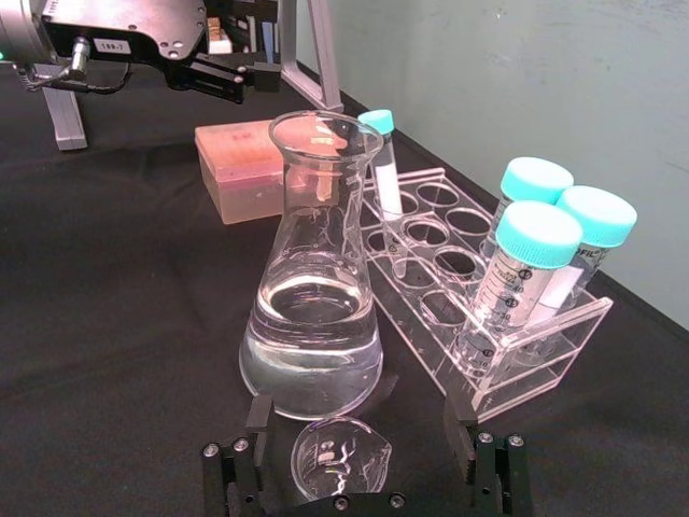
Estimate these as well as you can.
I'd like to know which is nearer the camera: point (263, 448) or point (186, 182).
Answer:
point (263, 448)
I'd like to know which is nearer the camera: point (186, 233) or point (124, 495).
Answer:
point (124, 495)
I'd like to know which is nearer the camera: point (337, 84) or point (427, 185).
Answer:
point (427, 185)
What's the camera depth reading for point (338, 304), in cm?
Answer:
20.9 centimetres
